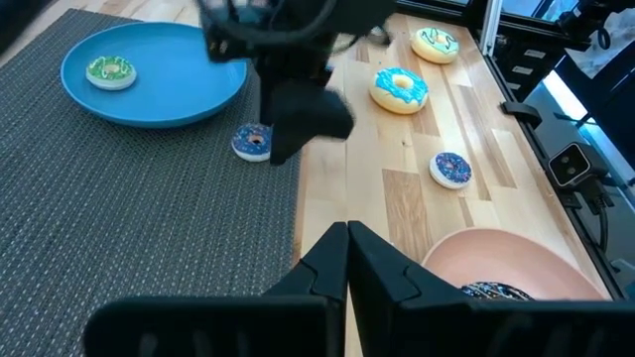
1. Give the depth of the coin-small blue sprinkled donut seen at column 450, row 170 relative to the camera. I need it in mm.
382
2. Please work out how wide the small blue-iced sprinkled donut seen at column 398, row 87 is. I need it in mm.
77
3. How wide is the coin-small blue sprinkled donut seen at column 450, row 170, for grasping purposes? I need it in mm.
50
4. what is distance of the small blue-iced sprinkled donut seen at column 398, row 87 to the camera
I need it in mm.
450
